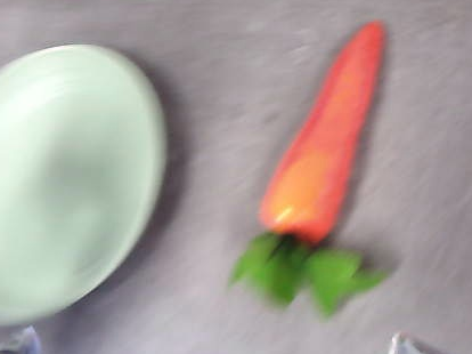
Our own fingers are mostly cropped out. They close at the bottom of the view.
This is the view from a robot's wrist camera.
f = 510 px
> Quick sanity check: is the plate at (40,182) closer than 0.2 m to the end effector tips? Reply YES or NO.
NO
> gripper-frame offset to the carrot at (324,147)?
right by 0.060 m, up by 0.020 m and forward by 0.178 m
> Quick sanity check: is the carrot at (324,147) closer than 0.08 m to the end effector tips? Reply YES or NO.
NO
